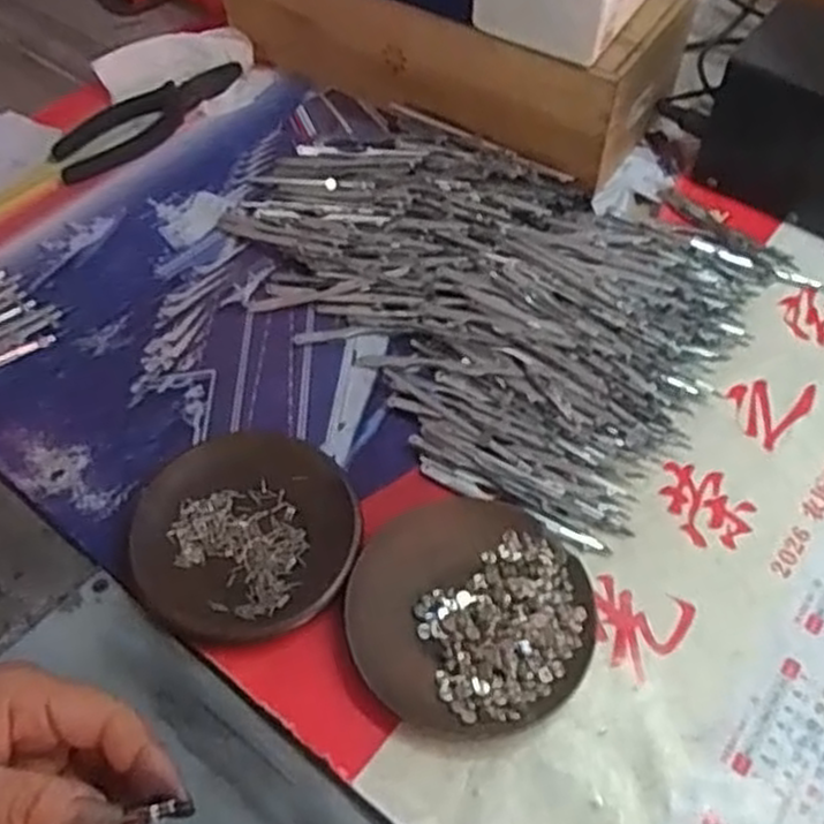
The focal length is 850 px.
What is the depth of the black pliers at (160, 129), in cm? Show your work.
Edges: (54, 163), (243, 68)
Physical span across the line of sight ≈ 16.0 cm
Apparent span = √((243 - 54)² + (163 - 68)²) = 212 px
Distance from the camera = focal length · physical span / apparent span = 850 · 16.0 / 212 = 64.2 cm
